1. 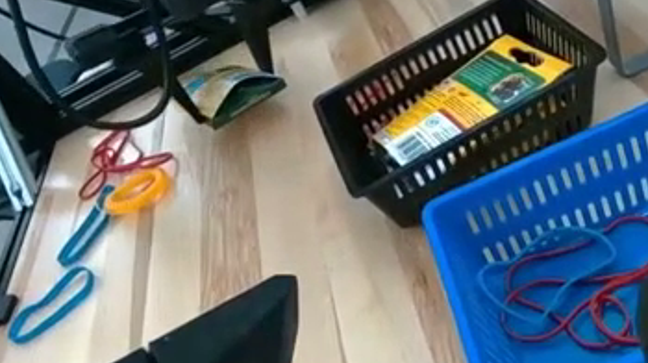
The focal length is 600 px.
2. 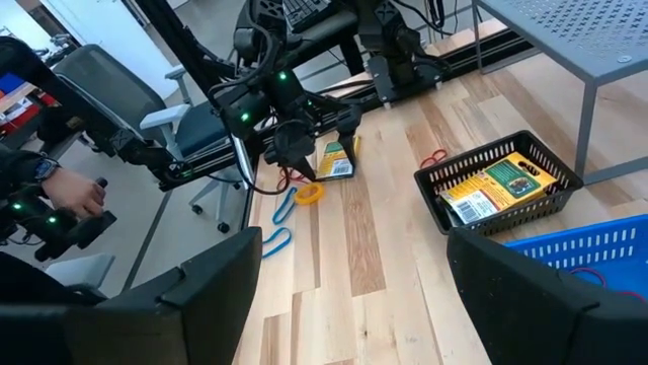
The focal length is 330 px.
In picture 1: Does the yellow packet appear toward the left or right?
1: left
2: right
2: right
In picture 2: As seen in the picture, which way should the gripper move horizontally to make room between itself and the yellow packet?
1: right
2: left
2: left
